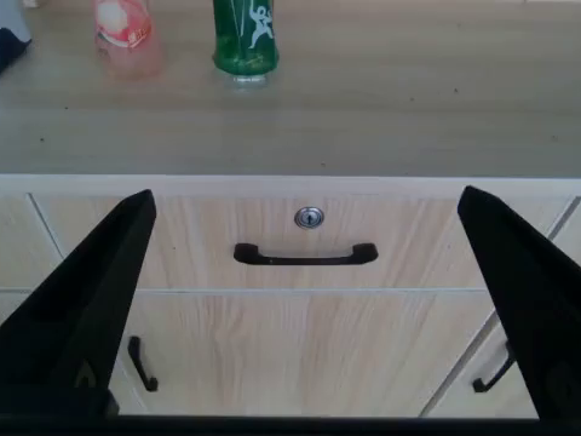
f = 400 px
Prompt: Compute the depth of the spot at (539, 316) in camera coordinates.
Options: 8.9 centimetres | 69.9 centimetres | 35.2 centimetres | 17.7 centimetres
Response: 8.9 centimetres

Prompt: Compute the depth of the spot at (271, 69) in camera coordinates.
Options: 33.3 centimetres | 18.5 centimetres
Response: 33.3 centimetres

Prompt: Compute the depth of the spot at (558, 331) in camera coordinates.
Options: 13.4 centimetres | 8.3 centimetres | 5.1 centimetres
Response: 8.3 centimetres

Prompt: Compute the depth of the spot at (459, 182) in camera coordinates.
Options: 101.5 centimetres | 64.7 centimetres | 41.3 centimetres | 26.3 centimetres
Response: 26.3 centimetres

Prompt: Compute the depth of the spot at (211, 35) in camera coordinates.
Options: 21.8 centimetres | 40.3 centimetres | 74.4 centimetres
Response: 40.3 centimetres

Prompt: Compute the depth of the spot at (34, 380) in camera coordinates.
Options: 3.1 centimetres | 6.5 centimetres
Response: 6.5 centimetres

